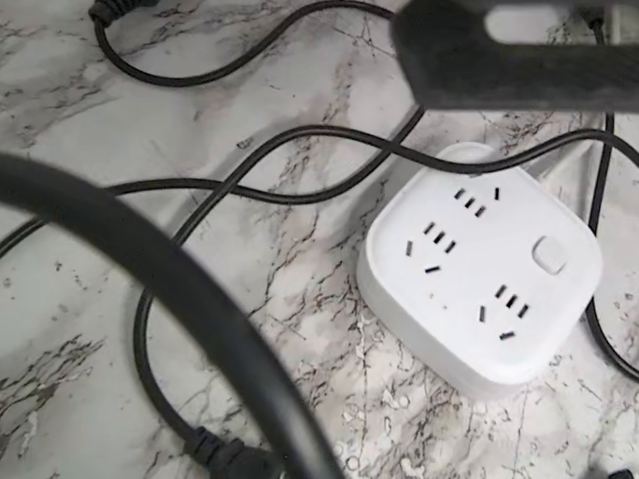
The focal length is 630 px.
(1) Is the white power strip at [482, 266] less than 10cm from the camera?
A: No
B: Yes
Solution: A
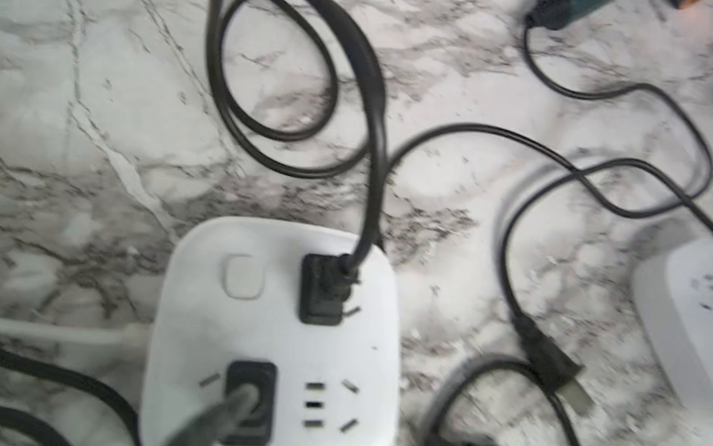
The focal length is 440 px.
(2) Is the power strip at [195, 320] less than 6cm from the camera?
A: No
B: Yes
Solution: A
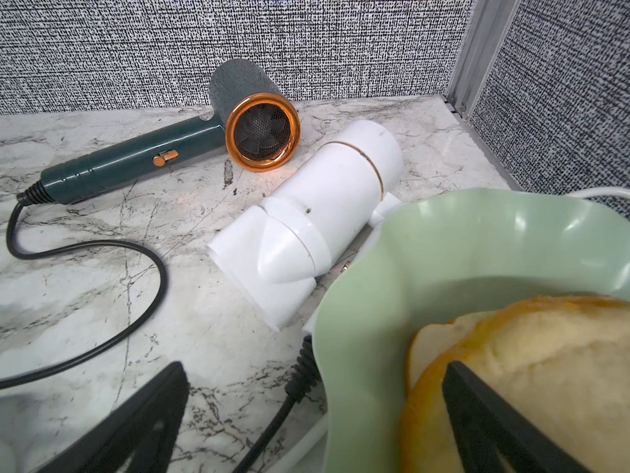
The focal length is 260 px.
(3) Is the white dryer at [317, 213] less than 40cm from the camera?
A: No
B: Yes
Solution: B
